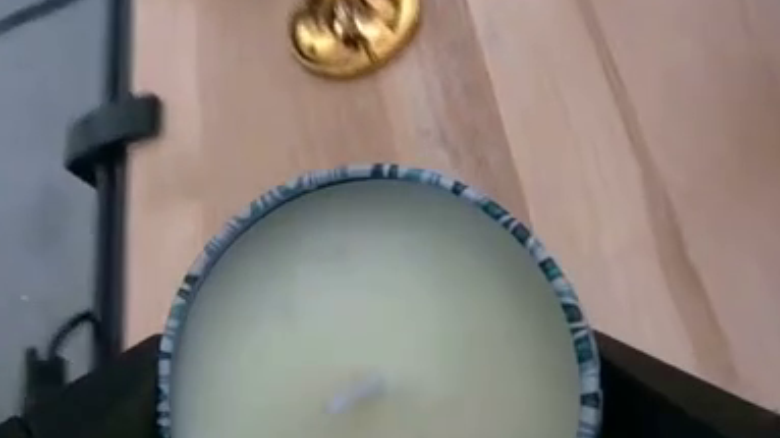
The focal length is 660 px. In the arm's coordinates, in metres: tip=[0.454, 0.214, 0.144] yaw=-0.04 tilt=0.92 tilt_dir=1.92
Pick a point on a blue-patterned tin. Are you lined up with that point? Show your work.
Blue-patterned tin: pixel (375, 375)
Spot straight below the gripper: (368, 358)
Gap right in the image ≈ 0.005 m
Gap up in the image ≈ -0.007 m
Image right, in the arm's axes = (cos(yaw), sin(yaw)) = (cos(-0.04), sin(-0.04)) = (0.999, -0.040)
Image up, in the arm's axes = (-sin(yaw), cos(yaw)) = (0.040, 0.999)
Move = gap right × image right + gap up × image up = 0.005 × (0.999, -0.040) + (-0.007) × (0.040, 0.999) = (0.005, -0.007) m
New position = tip + move = (0.454, 0.214) + (0.005, -0.007) = (0.459, 0.207) m
Distance to move = √(0.005² + (-0.007)²) = 0.009 m
Lined up (within 0.02 m)? 0.009 < 0.02, so yes
